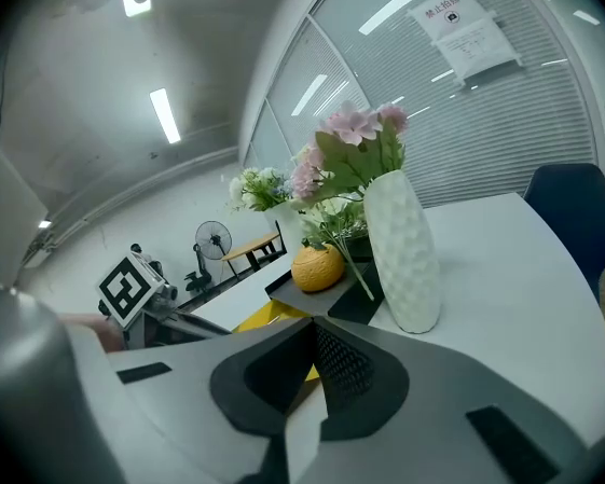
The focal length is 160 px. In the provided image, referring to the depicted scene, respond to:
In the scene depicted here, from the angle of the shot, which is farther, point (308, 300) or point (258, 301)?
point (258, 301)

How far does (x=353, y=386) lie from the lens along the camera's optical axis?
6.3cm

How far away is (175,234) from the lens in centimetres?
311.4

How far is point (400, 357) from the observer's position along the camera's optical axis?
0.172ft

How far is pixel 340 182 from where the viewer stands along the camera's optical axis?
0.171 m

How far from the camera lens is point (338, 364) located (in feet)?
0.249

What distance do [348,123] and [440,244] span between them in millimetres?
369

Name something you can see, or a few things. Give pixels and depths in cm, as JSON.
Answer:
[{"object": "textured white vase", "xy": [403, 248], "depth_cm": 14.3}]

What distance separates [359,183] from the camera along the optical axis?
0.537ft

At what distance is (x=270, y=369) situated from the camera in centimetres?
6.7

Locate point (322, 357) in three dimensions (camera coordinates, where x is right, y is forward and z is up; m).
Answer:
(0.012, 0.091, -0.074)

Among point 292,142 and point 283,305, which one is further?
point 292,142

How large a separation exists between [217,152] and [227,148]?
9.78 inches

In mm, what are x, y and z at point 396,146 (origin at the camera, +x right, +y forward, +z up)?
(115, 165, 120)

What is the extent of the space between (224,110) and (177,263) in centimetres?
341.0

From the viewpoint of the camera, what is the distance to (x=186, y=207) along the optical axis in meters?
3.214

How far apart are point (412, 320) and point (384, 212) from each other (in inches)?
5.57

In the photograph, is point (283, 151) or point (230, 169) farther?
point (230, 169)
